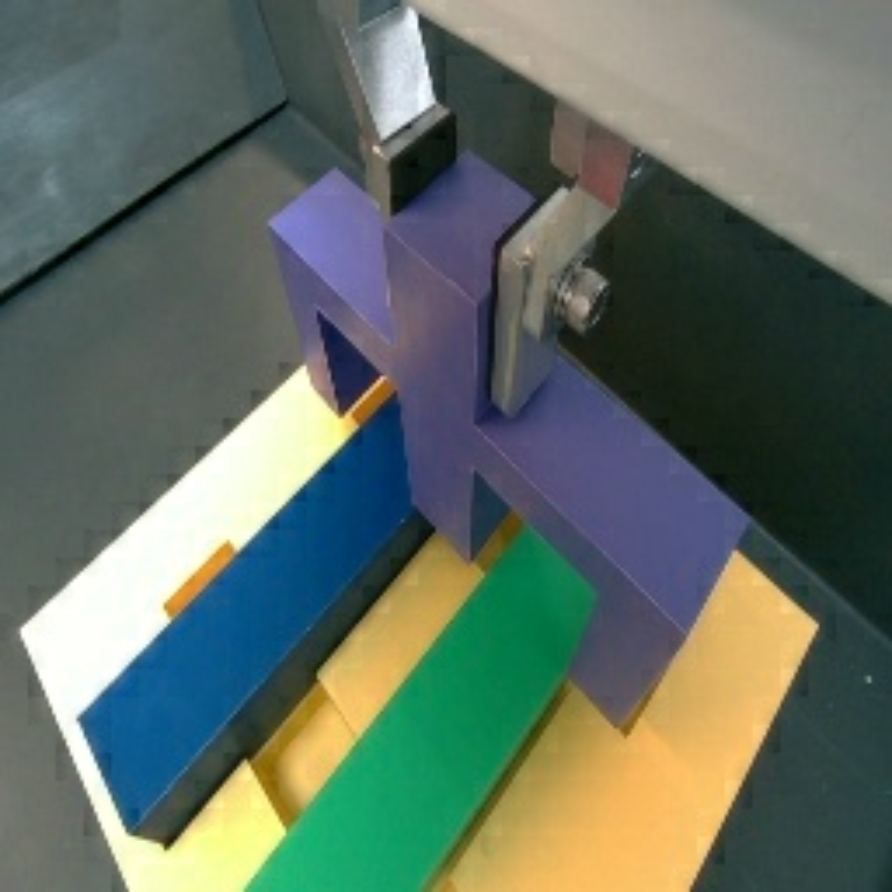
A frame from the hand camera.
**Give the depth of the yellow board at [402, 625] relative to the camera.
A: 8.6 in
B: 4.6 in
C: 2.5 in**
A

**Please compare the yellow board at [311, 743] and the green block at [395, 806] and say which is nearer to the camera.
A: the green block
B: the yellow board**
A

